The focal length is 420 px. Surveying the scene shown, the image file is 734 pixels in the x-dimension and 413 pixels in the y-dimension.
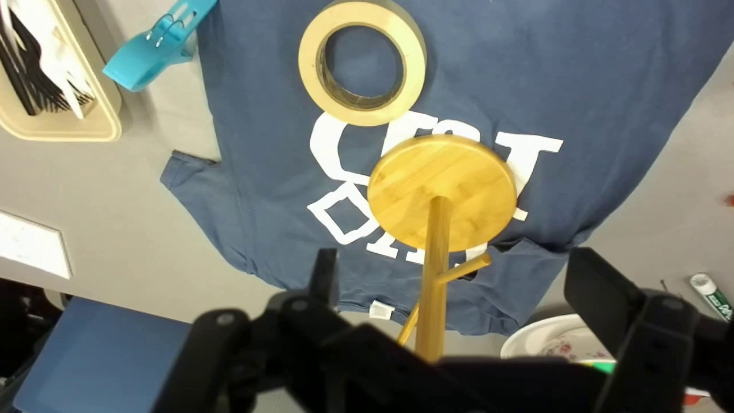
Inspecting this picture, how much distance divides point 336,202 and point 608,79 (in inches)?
11.96

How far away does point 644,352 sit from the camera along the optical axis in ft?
0.293

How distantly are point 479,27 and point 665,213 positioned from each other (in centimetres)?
27.8

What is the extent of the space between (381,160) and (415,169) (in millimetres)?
37

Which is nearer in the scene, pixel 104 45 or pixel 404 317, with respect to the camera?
pixel 104 45

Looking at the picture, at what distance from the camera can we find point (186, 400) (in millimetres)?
83

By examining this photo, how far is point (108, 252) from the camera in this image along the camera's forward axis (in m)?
0.684

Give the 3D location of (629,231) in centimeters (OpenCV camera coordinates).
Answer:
(28.6, 2.7, 46.1)

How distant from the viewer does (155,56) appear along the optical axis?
1.099 feet

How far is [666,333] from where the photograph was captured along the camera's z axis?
0.313 feet

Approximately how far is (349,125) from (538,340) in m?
0.407

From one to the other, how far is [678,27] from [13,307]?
2538 mm

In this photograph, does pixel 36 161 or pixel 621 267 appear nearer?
pixel 621 267

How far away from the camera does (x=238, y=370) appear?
0.341 feet

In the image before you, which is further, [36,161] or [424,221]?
[36,161]

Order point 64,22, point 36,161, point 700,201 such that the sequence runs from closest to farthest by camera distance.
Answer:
point 64,22
point 700,201
point 36,161

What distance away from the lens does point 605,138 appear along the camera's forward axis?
39.2 cm

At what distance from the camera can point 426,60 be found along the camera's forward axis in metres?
0.377

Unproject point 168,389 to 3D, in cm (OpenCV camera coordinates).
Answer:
(-4.0, 3.7, 8.6)

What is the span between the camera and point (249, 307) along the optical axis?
2.339 ft

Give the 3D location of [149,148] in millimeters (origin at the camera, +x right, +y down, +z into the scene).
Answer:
(-264, -71, 516)

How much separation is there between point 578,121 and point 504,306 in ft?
0.874

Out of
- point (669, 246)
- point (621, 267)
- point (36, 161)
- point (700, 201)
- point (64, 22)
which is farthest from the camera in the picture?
point (36, 161)
